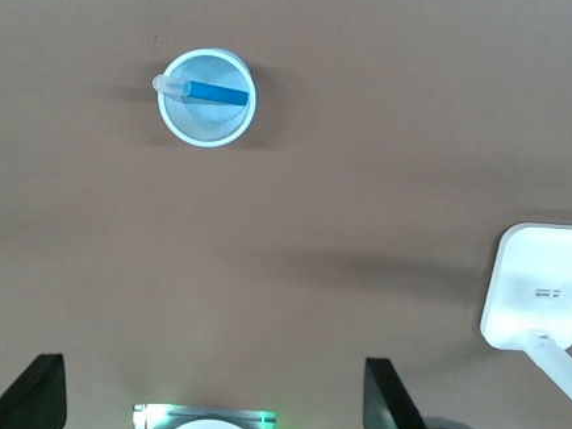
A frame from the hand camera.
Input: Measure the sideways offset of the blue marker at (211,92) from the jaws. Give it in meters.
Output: 0.028 m left.
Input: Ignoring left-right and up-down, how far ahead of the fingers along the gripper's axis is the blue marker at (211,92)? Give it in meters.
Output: 0.359 m.
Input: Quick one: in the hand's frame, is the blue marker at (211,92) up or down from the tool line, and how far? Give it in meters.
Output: 0.111 m up.
